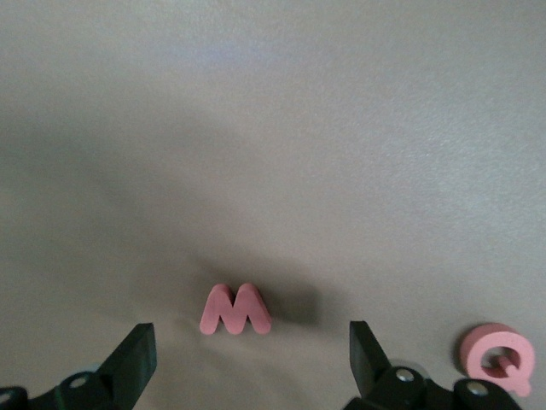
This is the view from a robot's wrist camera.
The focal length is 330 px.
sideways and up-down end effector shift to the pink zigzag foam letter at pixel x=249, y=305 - 2 mm to the left, then 10 mm up.
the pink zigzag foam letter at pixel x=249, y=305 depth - 166 mm.
